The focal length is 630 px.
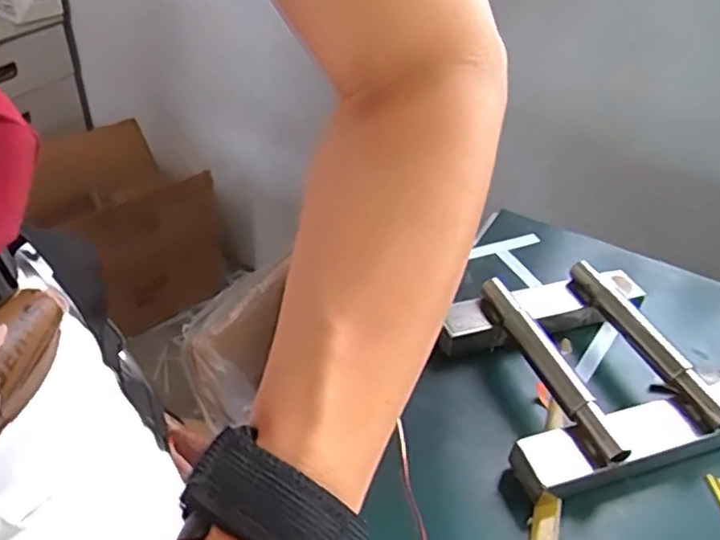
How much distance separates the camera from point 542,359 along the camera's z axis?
1.581 feet

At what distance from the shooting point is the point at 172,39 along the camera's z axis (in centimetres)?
138.8

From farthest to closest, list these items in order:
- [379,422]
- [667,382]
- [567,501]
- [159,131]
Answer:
[159,131] > [667,382] > [567,501] > [379,422]

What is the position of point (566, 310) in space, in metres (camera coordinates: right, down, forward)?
(0.187, 0.037, 0.572)

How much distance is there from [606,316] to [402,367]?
1.285ft

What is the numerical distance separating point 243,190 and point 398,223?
1.31 metres

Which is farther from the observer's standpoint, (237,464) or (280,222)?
(280,222)

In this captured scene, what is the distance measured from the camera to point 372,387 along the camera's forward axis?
193 millimetres

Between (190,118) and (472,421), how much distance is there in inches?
46.49

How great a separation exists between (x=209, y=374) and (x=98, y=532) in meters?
0.58

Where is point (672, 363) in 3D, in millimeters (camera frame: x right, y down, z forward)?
(238, 71, 484)

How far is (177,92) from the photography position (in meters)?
1.44

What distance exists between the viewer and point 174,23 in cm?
137.3

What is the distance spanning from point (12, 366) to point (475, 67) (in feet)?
0.70

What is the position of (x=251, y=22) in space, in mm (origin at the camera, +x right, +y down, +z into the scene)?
(-225, -514, 1301)

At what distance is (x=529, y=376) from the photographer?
0.53 m

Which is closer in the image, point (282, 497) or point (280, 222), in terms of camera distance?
point (282, 497)

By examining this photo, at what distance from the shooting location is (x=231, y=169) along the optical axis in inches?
57.18

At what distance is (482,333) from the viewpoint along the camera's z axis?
528mm

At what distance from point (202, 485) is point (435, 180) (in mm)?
120

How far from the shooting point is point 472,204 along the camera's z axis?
0.22 m

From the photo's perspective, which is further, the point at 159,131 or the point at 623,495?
the point at 159,131

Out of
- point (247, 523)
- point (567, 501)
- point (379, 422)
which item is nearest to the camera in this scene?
point (247, 523)
